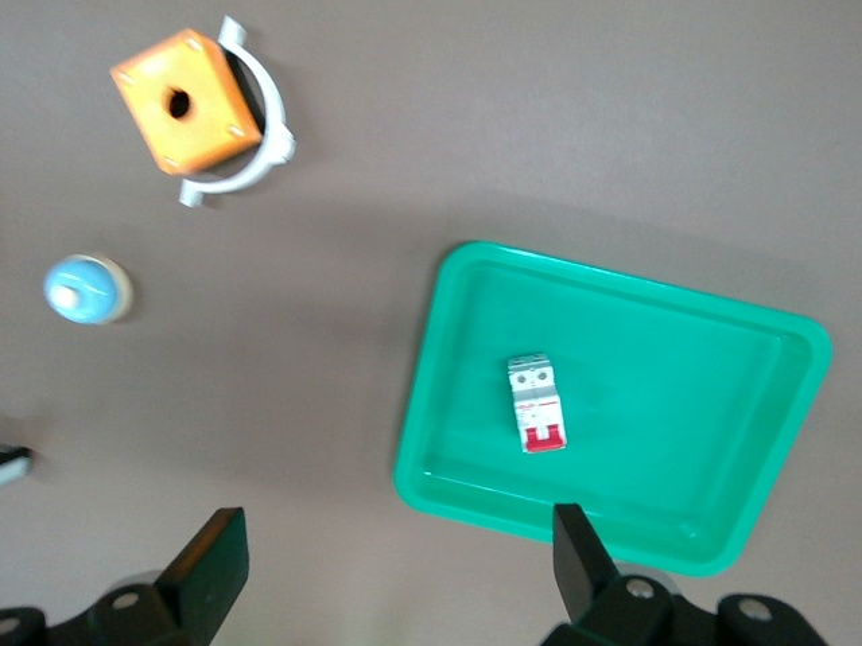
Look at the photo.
Operator: Facing the same way as the lens, would the orange box at (181, 93) be off to your right or left?
Robot: left
Operator: To slide the blue knob to the nearest side edge of the photo, which way should it move, left or right?
Robot: left
